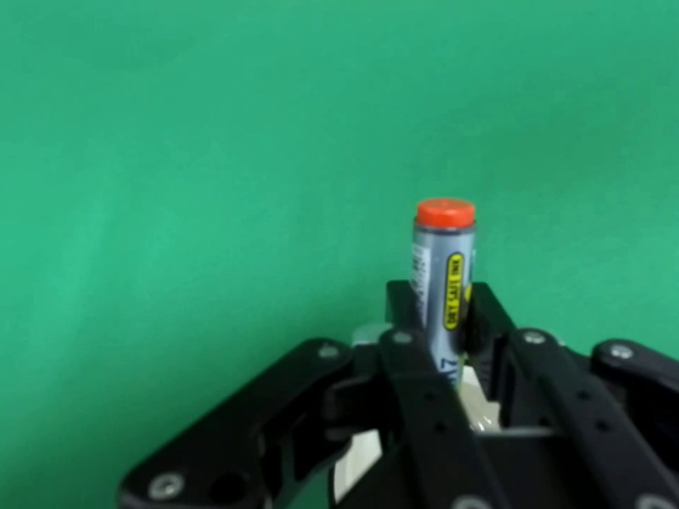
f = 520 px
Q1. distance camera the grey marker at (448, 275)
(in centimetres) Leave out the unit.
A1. 15.2

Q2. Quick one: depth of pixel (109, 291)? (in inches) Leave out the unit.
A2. 12.5

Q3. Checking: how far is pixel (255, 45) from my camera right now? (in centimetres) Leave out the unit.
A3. 35.3

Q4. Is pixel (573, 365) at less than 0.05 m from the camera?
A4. no

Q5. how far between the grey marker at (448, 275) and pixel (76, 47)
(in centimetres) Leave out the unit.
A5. 33.5

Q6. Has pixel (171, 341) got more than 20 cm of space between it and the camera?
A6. yes

